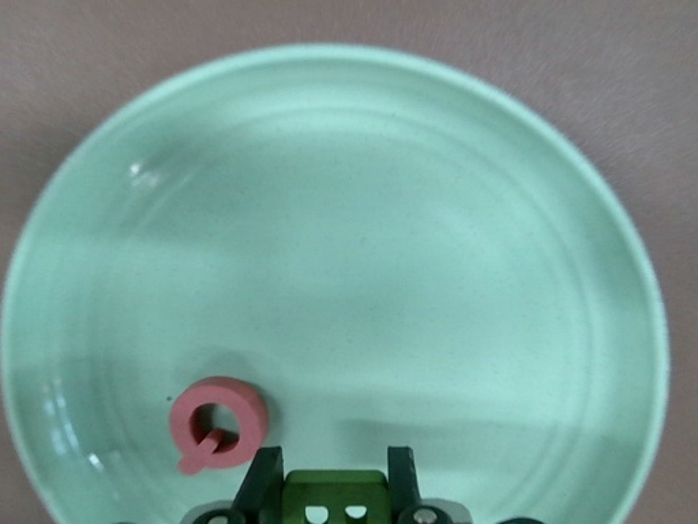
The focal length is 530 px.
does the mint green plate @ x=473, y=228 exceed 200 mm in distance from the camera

No

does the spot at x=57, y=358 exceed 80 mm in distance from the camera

Yes

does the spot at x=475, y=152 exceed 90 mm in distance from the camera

Yes

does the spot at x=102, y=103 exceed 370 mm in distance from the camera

No

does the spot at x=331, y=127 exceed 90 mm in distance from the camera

Yes

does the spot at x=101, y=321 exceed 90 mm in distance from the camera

Yes

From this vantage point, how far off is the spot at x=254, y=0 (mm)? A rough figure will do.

Approx. 159 mm

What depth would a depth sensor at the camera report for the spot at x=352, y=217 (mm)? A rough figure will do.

Approx. 166 mm

